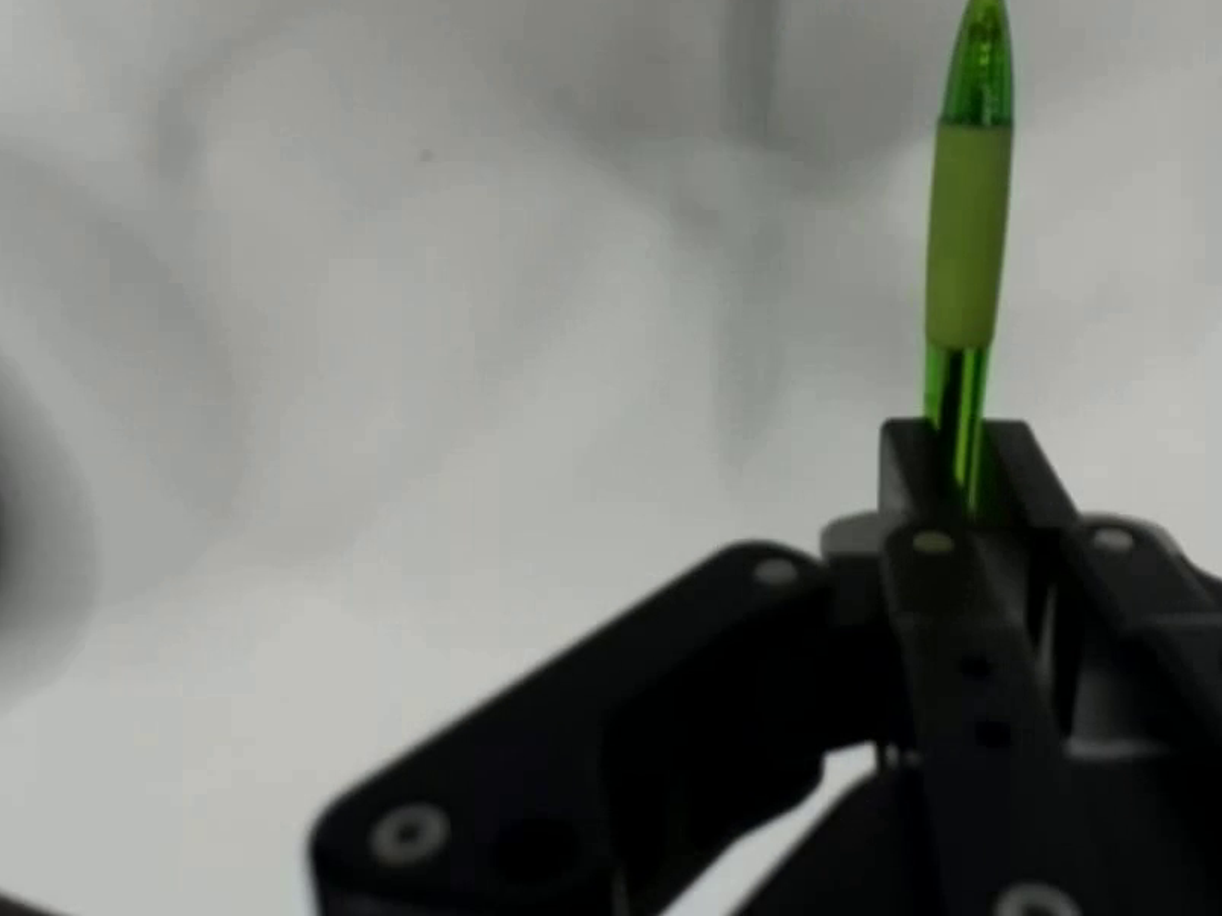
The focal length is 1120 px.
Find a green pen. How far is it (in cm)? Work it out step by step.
Location: (976, 114)
Edges: (929, 246), (1003, 251)
Size in the image = √((1003 - 929)² + (251 - 246)²) = 74 px
Actual size ≈ 1.0 cm
Distance = focal length × actual size / size in the image = 1120 × 1.0 / 74 = 15.1 cm
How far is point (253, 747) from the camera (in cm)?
33.4
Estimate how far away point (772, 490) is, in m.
0.283
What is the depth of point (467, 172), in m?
0.236
